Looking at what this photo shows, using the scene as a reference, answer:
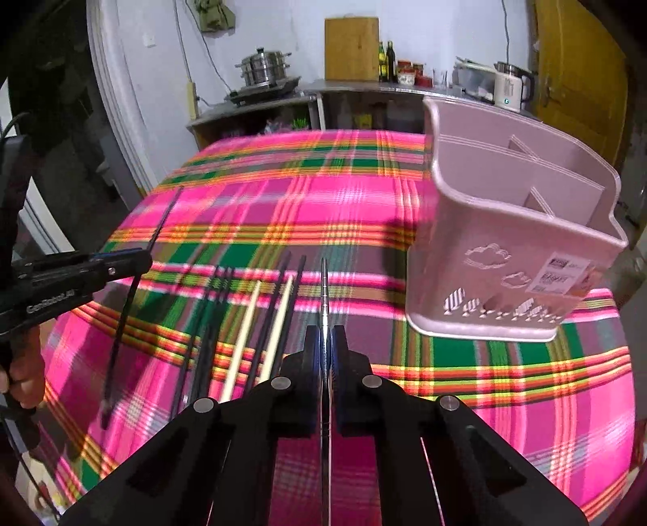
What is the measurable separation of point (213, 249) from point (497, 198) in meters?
0.264

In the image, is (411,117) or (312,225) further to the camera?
(411,117)

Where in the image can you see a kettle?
(512, 87)

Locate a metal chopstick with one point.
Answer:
(324,291)

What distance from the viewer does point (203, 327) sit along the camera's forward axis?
19.0 centimetres

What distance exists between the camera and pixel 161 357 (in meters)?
0.174

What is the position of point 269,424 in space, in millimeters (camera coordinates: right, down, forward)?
(-15, 44, 61)

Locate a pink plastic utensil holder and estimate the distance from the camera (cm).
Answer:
(506, 243), 9.6 cm

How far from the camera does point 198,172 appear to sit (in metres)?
0.419

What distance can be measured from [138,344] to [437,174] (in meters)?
0.269

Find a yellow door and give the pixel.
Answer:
(578, 69)

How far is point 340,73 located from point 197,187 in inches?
50.29

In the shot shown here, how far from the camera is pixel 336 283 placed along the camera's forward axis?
0.203m

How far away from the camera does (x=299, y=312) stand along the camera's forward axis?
0.190 m

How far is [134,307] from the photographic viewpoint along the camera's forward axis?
213 millimetres

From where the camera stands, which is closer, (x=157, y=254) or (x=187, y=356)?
(x=187, y=356)

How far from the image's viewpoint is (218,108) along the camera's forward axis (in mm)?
1129

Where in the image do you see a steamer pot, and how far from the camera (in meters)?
(265, 67), 0.924 meters

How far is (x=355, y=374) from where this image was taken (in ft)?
0.276

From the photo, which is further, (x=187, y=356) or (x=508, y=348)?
(x=187, y=356)

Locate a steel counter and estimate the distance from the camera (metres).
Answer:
(364, 87), 0.886 metres

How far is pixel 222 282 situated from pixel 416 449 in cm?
21.1

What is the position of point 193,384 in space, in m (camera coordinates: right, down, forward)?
(-0.097, 0.084, 0.156)
